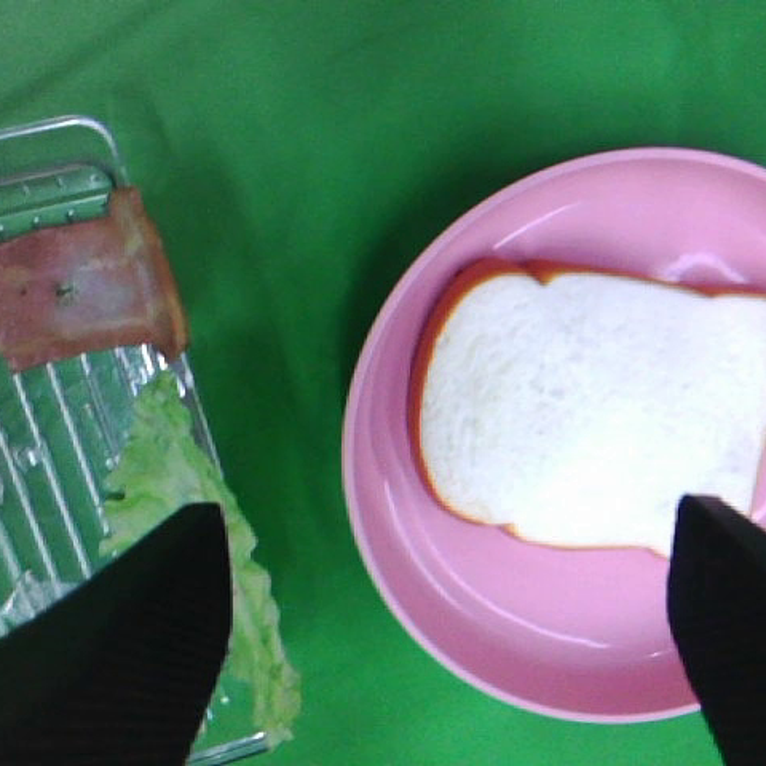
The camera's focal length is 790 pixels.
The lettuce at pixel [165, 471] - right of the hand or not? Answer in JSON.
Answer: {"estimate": false}
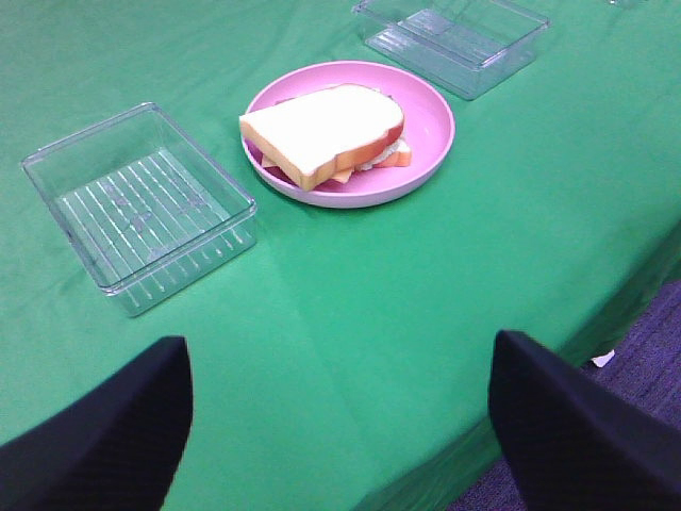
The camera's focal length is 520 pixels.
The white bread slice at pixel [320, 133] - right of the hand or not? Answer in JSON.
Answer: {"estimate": false}
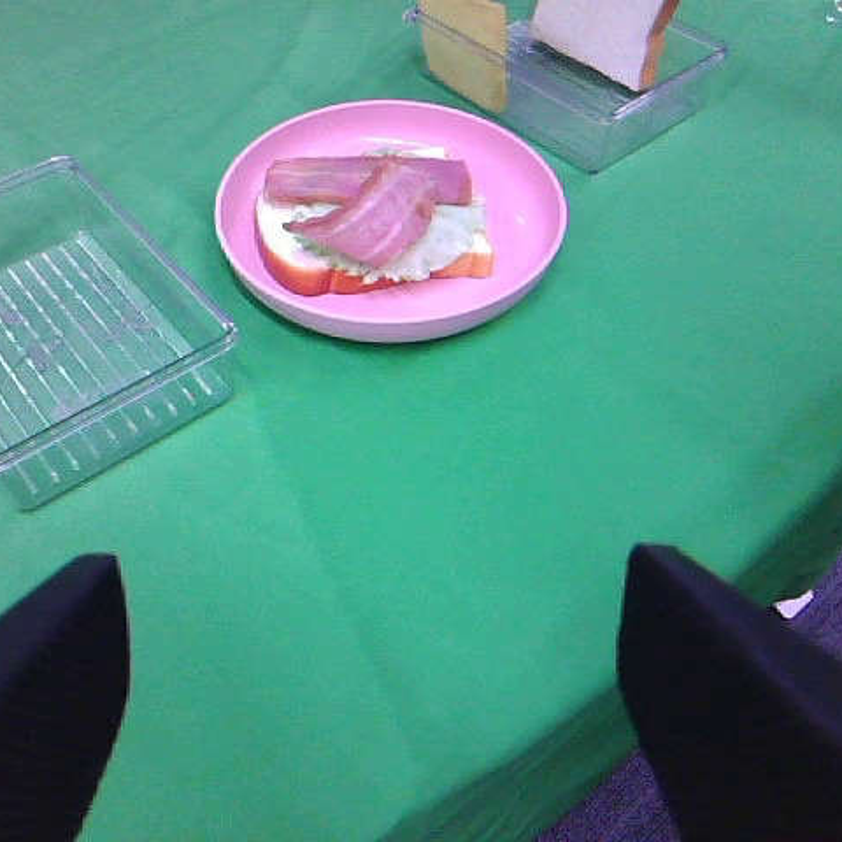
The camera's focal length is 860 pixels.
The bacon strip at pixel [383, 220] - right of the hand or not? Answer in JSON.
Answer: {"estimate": true}
